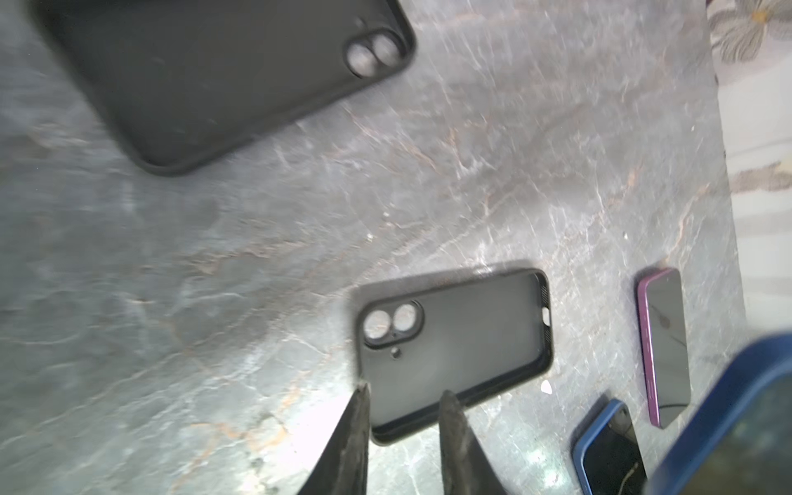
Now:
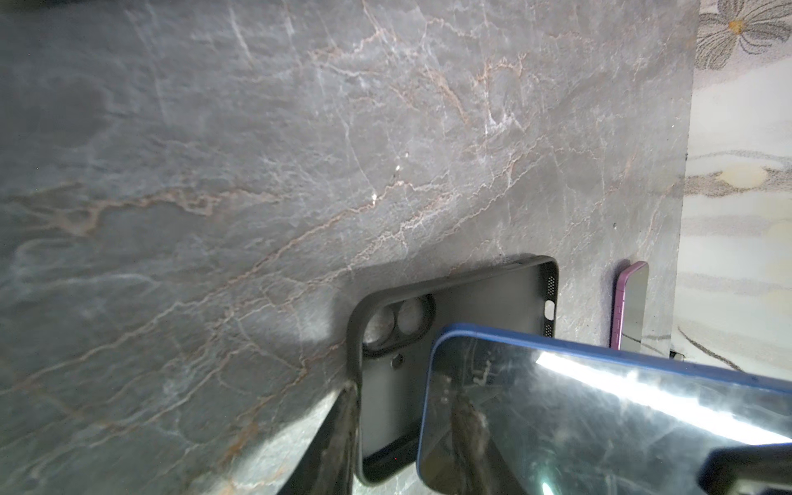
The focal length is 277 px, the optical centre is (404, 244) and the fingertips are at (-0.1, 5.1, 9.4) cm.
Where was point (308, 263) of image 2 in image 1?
[327, 283]
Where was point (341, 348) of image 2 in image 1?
[353, 342]
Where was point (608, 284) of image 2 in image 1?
[627, 292]
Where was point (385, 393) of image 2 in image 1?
[388, 378]
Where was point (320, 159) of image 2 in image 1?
[332, 217]
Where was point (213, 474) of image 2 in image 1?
[274, 418]
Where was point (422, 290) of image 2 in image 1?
[411, 299]
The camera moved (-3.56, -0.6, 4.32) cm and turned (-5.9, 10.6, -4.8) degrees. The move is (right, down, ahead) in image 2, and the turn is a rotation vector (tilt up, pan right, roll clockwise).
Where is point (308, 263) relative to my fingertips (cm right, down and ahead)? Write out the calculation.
Match in image 1: (327, 283)
Lens distortion: small
With the camera's turn undone = (327, 283) rotated by (5.9, -10.6, 4.8) degrees = (267, 247)
Parallax in x = 267 - 308 = -41 px
Pixels from centre = 267 - 404 = -137 px
Depth = (focal length * move right - pixels from centre * move ahead) / parallax = (277 * (-3.56) - (-137) * 4.32) / (-41) = (-986.12 - (-591.84)) / (-41) = -394.28 / (-41) = 9.6 cm
Right of the camera = (x - centre x) * depth / focal length = (308 - 404) * 9.6 / 277 = -3.3 cm
Down from the camera = (y - centre y) * depth / focal length = (263 - 244) * 9.6 / 277 = 0.7 cm
Offset = (right, down, depth) - fingertips = (-3.3, 0.7, 9.6) - (-0.1, 5.1, 9.4) = (-3.2, -4.4, 0.2) cm
Would the fingertips close on that exact spot? no
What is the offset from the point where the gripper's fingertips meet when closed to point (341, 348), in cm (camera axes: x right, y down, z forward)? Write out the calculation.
Match in image 1: (353, 342)
Lens distortion: small
With the camera's turn undone = (353, 342) rotated by (5.9, -10.6, 4.8) degrees = (293, 308)
Parallax in x = 293 - 341 = -48 px
Pixels from centre = 293 - 404 = -111 px
Depth = (focal length * move right - pixels from centre * move ahead) / parallax = (277 * (-3.56) - (-111) * 4.32) / (-48) = (-986.12 - (-479.52)) / (-48) = -506.6 / (-48) = 10.6 cm
Right of the camera ≈ -2.4 cm
Down from the camera ≈ 3.7 cm
Offset = (right, down, depth) - fingertips = (-2.4, 3.7, 10.6) - (-0.1, 5.1, 9.4) = (-2.3, -1.4, 1.2) cm
Would the fingertips close on that exact spot? no
